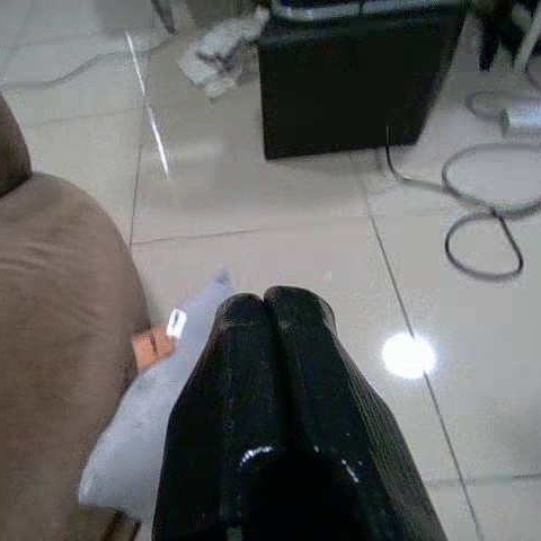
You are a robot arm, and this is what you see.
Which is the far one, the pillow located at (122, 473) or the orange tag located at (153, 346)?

orange tag

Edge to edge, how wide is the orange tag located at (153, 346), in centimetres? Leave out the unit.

4.6

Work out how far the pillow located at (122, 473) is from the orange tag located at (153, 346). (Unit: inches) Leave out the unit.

5.1

